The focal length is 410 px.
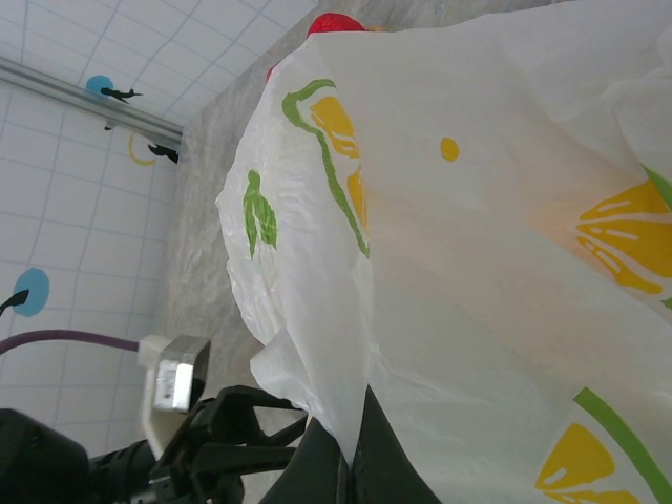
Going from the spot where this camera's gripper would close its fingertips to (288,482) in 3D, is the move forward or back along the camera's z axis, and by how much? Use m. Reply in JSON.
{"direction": "back", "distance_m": 0.039}

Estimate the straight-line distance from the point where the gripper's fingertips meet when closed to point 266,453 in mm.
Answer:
185

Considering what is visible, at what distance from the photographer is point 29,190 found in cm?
72.2

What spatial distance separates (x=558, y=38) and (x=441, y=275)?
0.539 ft

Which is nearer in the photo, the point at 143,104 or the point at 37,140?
the point at 37,140

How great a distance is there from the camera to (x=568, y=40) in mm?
247

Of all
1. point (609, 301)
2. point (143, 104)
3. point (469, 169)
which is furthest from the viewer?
point (143, 104)

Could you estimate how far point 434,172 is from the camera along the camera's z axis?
0.766 feet

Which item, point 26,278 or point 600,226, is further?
point 26,278

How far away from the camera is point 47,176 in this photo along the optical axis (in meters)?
0.74

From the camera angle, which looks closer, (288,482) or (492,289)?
(288,482)

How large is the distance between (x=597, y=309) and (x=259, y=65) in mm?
578

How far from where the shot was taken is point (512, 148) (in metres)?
0.25

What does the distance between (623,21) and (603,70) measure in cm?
3.0

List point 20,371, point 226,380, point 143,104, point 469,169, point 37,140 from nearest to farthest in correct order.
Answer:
point 469,169 < point 226,380 < point 20,371 < point 37,140 < point 143,104

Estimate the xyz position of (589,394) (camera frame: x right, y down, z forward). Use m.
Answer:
(0.128, 0.073, 0.209)

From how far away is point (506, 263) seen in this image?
22.9 cm

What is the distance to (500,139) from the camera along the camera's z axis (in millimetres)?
245

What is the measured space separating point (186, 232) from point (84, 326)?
0.26 metres

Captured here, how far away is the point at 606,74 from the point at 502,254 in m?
0.12

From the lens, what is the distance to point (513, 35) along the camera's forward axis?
249 mm

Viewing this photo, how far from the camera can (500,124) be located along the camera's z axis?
246mm

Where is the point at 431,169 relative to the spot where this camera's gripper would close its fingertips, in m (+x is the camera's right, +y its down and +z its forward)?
(0.050, -0.082, 0.138)

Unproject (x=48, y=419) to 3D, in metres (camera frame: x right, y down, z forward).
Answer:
(-0.500, 0.286, 0.697)

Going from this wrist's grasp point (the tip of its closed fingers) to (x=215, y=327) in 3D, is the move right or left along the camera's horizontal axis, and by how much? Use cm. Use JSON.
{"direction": "left", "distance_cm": 17.3}

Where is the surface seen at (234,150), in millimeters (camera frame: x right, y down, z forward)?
(-161, -156, 629)

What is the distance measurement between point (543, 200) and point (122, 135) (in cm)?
85.0
